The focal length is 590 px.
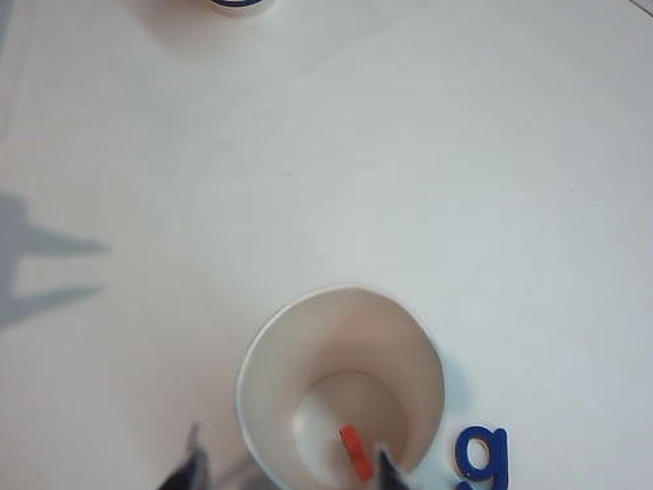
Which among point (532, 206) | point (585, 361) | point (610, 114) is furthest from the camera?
point (610, 114)

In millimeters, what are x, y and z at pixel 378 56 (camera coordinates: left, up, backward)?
(-34, 123, -378)

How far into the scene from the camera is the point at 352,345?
255 mm

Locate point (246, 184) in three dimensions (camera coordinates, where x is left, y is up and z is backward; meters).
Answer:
(0.046, 0.035, -0.341)

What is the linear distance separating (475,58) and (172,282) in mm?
232

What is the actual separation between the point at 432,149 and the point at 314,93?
0.083m

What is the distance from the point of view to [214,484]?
0.270m

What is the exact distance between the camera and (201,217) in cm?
33.2

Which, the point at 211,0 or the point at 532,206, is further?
the point at 211,0

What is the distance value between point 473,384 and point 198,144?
209 millimetres

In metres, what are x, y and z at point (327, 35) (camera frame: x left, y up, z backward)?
(-0.001, 0.140, -0.389)

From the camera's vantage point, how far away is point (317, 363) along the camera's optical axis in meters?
0.263

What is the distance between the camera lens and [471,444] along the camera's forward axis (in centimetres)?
26.9

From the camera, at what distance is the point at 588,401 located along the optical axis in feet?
0.904

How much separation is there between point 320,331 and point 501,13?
0.270 m

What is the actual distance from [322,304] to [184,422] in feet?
0.356

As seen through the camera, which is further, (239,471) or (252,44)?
(252,44)

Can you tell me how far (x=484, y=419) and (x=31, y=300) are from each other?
238 mm

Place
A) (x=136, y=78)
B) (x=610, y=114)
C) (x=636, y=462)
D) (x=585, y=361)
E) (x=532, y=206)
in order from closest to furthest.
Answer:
(x=636, y=462) < (x=585, y=361) < (x=532, y=206) < (x=610, y=114) < (x=136, y=78)

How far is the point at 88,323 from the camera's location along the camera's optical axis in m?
0.309

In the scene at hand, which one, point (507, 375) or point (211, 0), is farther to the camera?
point (211, 0)

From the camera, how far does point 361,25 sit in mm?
392

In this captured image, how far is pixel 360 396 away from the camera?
0.910 feet
